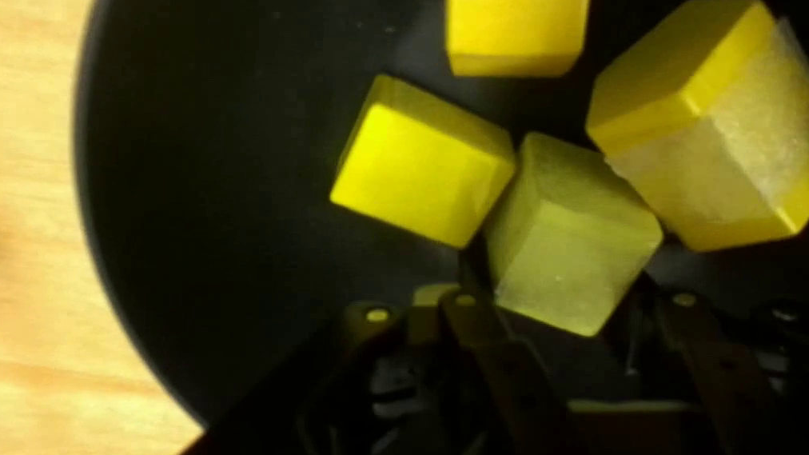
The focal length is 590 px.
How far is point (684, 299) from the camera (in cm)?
12.8
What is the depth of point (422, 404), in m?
0.122
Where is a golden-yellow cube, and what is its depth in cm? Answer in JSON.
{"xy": [714, 126], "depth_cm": 10.4}
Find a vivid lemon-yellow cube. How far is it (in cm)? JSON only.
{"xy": [422, 166], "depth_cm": 13.0}
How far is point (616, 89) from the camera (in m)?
0.122
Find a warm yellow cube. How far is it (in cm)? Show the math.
Position in the image: (518, 12)
Edge pixels: (445, 8), (588, 8)
Apparent size = 588 − 445 = 143 px
Real size ≈ 2.7 cm
Distance = focal length × real size ÷ apparent size = 590 × 2.7 ÷ 143 = 11.1 cm
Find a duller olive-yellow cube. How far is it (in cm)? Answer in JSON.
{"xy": [569, 239], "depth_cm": 12.5}
